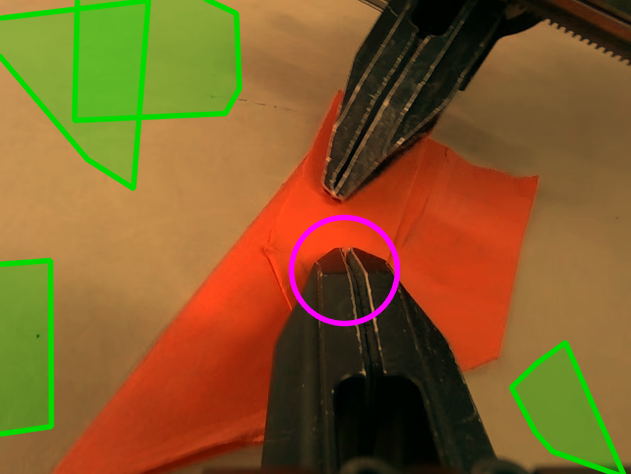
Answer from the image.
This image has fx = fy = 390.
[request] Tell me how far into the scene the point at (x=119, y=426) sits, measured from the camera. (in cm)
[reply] 7.5cm
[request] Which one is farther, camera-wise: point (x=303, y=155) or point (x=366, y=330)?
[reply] point (x=303, y=155)
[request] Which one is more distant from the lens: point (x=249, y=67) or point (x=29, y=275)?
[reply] point (x=249, y=67)
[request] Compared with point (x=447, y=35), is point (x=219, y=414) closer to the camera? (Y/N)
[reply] Y
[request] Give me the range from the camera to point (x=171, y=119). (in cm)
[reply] 12.7cm
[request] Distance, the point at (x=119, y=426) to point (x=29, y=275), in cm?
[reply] 4.3cm
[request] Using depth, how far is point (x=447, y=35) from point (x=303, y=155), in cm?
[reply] 5.4cm
